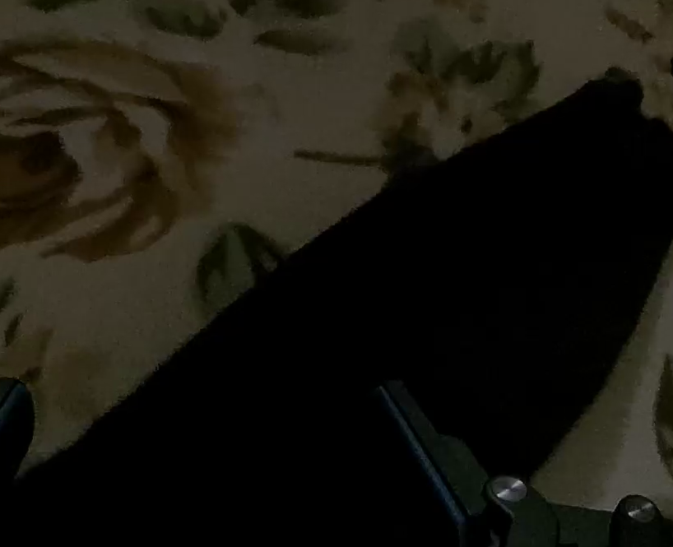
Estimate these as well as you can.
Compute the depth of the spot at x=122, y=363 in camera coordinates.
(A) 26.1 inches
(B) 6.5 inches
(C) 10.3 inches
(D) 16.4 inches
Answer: (B) 6.5 inches
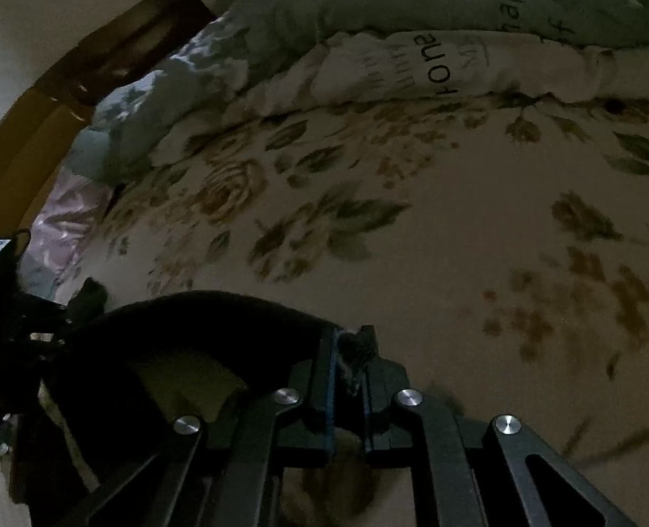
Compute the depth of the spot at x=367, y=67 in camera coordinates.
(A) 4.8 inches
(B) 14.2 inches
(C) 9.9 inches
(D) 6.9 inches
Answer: (B) 14.2 inches
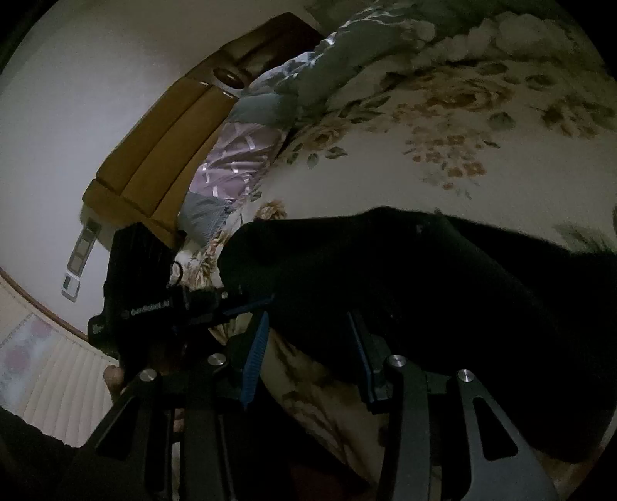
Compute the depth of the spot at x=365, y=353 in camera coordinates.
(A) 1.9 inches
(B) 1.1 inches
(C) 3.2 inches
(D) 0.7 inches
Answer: (C) 3.2 inches
